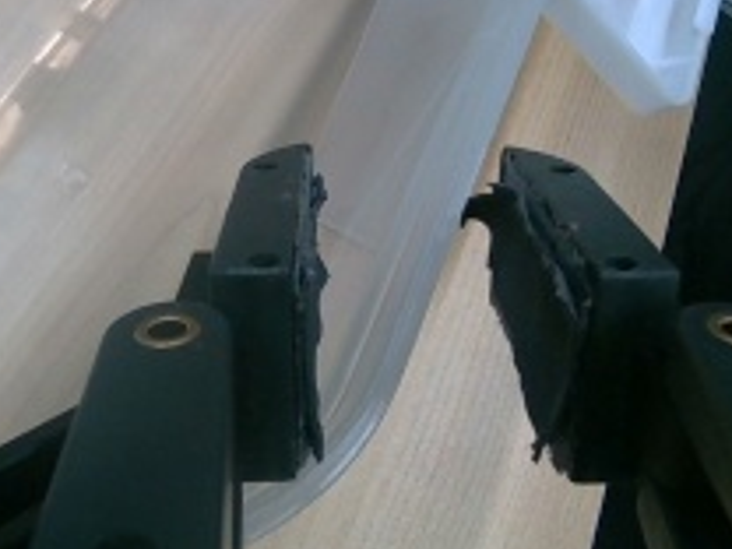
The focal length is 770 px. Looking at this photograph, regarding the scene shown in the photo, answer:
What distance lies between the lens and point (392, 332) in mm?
86

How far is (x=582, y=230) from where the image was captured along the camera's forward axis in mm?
88

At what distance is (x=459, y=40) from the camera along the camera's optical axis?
12.0 centimetres

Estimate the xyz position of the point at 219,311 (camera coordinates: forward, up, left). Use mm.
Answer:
(78, -4, 15)

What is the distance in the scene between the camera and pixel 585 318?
0.081 meters

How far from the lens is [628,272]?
0.260 feet

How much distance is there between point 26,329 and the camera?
17.7 centimetres

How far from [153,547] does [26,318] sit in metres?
0.142

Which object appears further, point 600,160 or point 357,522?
point 600,160

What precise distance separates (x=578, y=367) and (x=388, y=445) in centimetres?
11.5

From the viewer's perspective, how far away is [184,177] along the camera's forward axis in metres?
0.201

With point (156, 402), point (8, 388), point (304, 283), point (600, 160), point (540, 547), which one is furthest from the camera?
point (600, 160)

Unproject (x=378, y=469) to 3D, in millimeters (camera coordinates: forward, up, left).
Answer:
(188, -47, -3)

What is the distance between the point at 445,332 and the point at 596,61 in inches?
3.21

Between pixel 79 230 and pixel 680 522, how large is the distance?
15.7cm

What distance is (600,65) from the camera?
0.520 ft

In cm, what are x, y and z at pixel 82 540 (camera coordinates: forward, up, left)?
(5.2, -1.8, 1.9)

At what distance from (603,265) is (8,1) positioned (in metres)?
0.192

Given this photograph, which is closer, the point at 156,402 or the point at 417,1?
the point at 156,402

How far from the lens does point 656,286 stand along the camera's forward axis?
0.079 m

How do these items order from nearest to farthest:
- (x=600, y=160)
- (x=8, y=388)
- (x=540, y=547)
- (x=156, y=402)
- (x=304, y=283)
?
(x=156, y=402) < (x=304, y=283) < (x=8, y=388) < (x=540, y=547) < (x=600, y=160)

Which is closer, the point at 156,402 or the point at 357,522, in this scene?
the point at 156,402
